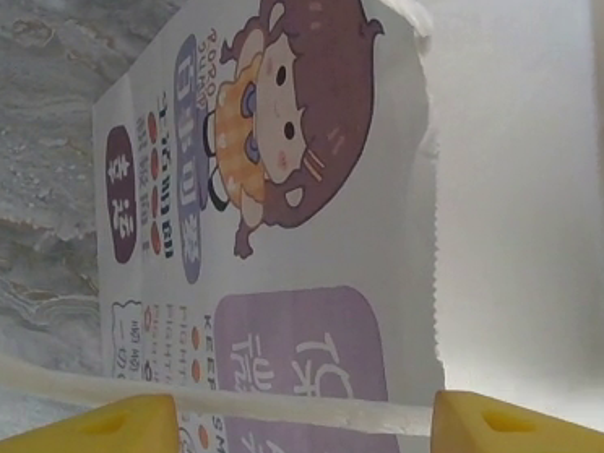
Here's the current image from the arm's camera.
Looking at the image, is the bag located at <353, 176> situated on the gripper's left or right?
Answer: Right.
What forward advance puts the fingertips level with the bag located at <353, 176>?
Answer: 67mm.
